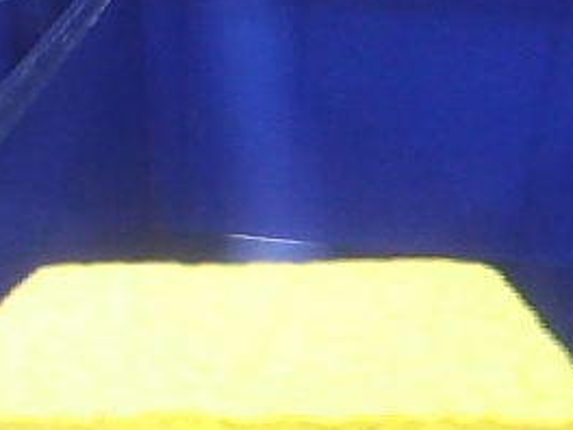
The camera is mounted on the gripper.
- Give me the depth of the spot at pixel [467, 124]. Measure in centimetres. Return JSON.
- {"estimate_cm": 59.8}
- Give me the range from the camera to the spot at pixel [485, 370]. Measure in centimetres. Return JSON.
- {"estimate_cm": 8.6}
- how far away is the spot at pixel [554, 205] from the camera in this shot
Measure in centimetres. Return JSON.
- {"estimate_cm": 61.4}
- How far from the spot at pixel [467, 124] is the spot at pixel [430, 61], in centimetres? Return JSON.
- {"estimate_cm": 4.2}
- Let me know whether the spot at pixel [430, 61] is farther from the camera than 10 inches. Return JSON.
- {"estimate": true}
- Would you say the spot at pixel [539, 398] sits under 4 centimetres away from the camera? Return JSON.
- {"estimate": false}
